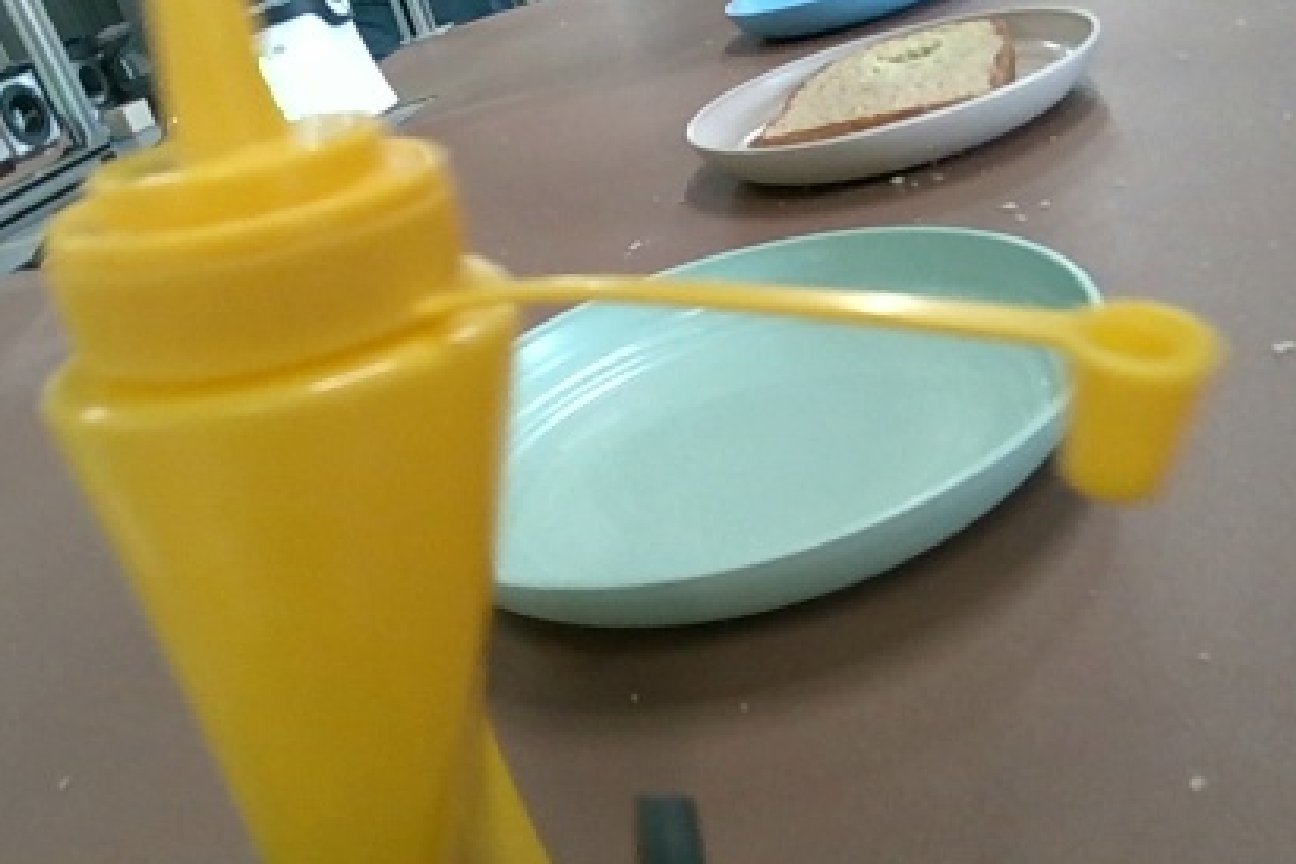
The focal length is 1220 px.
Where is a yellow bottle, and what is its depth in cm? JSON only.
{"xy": [282, 436], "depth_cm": 8.0}
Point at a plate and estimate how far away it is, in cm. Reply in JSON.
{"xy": [711, 468], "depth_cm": 33.8}
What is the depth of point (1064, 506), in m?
0.281
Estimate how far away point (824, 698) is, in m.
0.248
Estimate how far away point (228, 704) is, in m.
0.095
